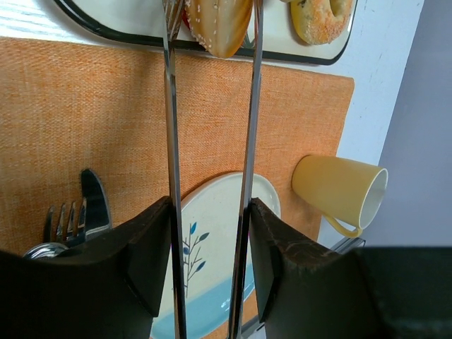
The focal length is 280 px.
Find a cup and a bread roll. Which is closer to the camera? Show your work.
Cup: at (346, 188), depth ~ 32.9 cm
Bread roll: at (219, 22), depth ~ 17.5 cm
Comparison: 17.5 < 32.9
Closer to the camera: bread roll
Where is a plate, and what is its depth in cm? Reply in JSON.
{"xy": [210, 206], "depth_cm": 28.0}
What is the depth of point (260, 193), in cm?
33.3
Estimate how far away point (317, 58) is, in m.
0.328
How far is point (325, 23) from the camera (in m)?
0.280
